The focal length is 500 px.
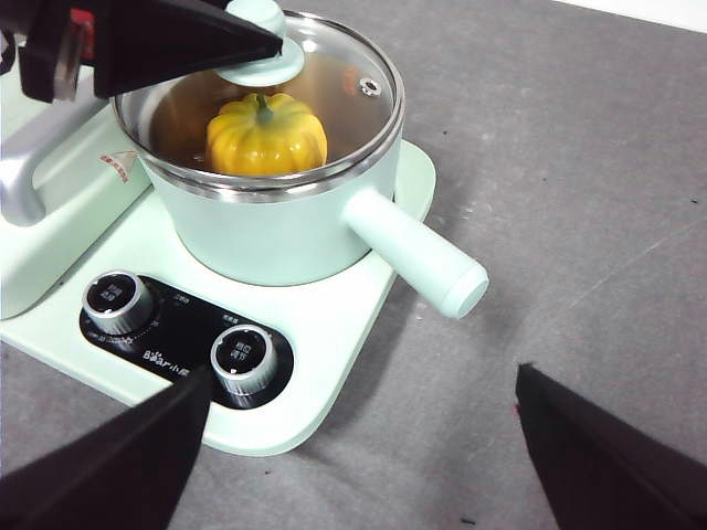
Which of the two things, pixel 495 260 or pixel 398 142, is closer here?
pixel 398 142

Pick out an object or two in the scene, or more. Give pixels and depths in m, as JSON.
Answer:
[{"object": "steamer", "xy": [276, 232], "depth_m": 0.268}, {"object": "pumpkin", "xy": [267, 138], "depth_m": 0.318}]

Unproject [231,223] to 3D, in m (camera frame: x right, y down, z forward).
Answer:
(-0.070, -0.021, 0.265)

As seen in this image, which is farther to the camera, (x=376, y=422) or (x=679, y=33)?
(x=679, y=33)

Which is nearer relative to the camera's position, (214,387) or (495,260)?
(214,387)

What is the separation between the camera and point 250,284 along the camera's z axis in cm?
31.7

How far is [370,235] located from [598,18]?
52.6 centimetres

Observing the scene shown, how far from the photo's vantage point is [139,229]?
1.104 ft

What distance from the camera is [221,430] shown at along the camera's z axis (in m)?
0.263

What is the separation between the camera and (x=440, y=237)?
25.7cm

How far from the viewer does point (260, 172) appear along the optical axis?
0.318m

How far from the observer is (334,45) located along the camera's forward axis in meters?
0.307

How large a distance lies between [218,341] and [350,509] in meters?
0.126

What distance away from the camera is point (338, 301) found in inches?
12.13

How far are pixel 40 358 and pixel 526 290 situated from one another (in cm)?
32.8

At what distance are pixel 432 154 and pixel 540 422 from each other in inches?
15.36

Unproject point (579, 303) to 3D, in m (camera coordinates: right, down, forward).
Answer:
(0.163, 0.030, 0.376)

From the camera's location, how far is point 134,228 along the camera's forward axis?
1.105 ft
